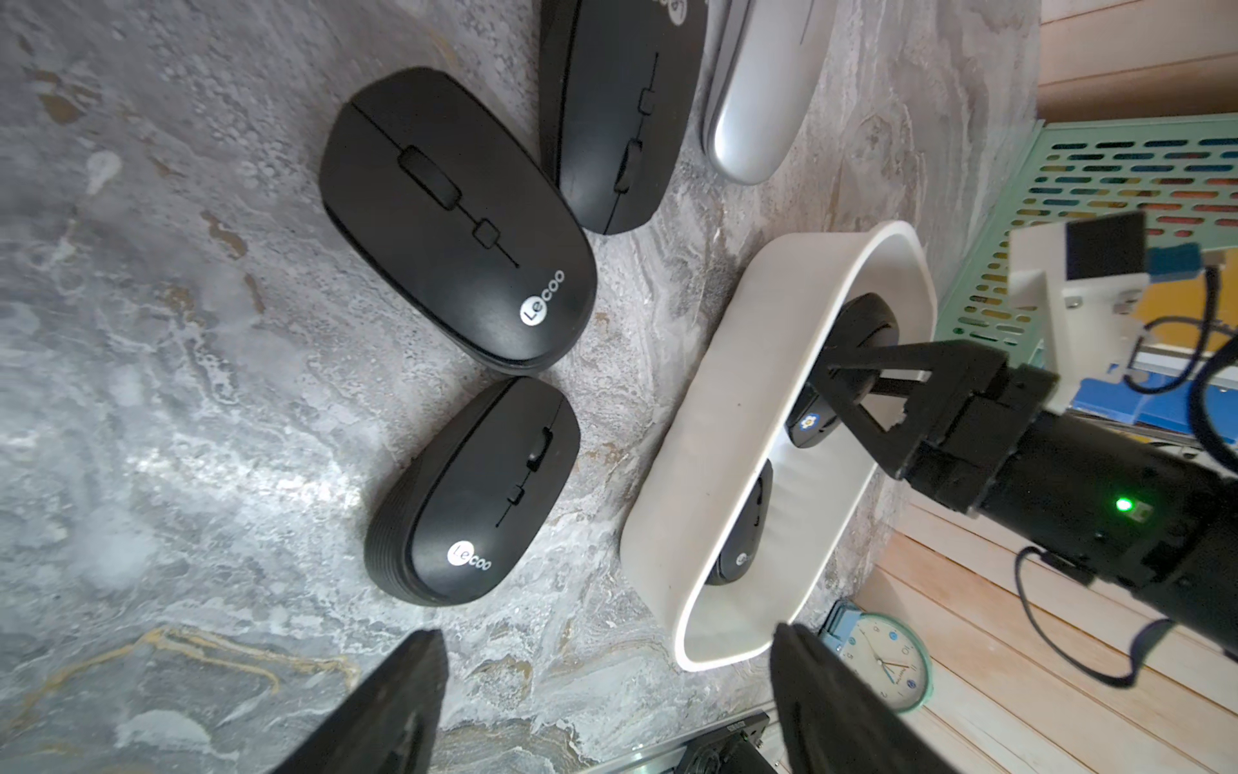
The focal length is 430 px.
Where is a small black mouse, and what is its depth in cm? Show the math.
Pixel: (466, 506)
Opposite edges: (420, 454), (534, 536)
Size in the image = sqrt((534 - 420)^2 + (536 - 454)^2) = 140 px
Physical size ≈ 5.6 cm
Distance = focal length * physical size / size in the image = 430 * 5.6 / 140 = 17.2 cm
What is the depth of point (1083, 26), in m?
0.391
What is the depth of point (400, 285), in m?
0.127
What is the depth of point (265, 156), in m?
0.116
